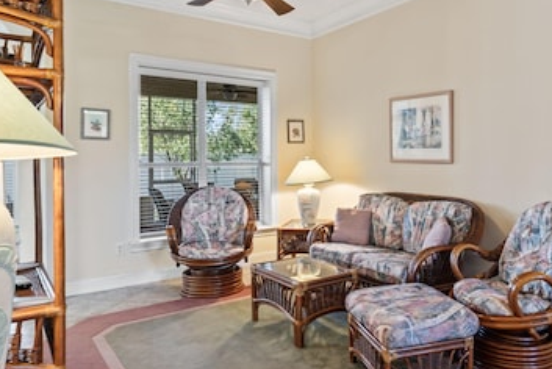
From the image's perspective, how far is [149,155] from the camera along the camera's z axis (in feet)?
17.1

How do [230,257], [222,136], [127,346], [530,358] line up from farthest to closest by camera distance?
[222,136] → [230,257] → [127,346] → [530,358]

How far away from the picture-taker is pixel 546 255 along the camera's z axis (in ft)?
8.87

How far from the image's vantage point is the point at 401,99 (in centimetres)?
452

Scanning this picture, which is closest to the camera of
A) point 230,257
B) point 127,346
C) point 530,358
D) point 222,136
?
point 530,358

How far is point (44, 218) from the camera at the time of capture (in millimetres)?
4544

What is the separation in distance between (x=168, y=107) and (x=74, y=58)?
1.00 metres

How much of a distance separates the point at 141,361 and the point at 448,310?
2003mm

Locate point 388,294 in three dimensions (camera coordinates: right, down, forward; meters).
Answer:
(0.71, 0.68, 2.75)

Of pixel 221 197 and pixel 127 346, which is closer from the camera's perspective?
pixel 127 346

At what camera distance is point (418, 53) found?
169 inches

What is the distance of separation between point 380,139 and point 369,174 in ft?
1.39

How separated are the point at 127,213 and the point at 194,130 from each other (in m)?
1.16

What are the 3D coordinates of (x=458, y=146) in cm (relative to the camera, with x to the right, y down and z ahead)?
(168, -35, 390)

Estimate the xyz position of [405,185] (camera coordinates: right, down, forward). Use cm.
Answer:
(136, 1, 454)

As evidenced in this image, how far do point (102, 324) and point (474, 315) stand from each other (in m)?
2.90

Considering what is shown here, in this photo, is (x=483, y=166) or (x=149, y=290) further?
(x=149, y=290)

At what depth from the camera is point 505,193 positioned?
3.49 meters

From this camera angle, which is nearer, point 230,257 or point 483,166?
point 483,166

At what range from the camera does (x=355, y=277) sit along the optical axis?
338 cm

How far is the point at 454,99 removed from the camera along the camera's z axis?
3.92 meters

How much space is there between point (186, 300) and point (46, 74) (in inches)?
115

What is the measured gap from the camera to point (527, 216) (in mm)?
2933
